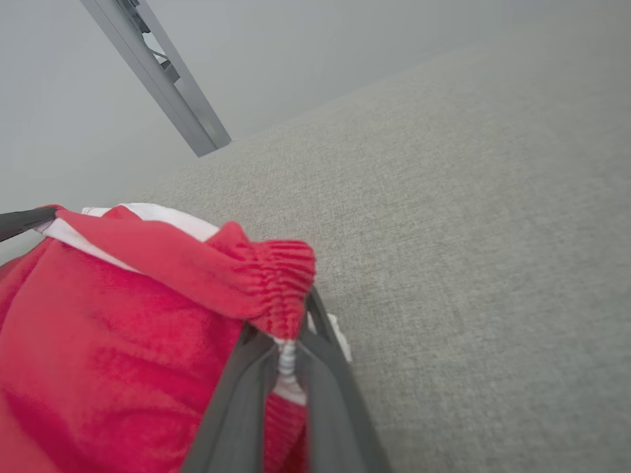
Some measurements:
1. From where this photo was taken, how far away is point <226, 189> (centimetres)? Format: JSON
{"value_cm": 23}
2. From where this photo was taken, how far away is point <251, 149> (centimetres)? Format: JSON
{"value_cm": 27}
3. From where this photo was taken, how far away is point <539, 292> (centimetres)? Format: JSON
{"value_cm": 11}
